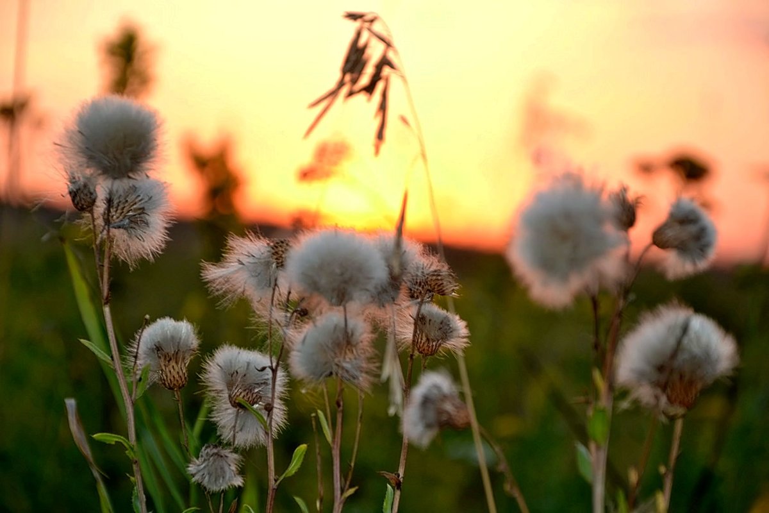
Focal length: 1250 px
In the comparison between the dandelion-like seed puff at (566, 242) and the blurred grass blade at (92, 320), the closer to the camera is the dandelion-like seed puff.
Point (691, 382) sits 0.30 metres from the camera.
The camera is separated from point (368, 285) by 0.26 metres.
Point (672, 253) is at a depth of 0.31 metres.
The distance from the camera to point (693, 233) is 0.31 metres.
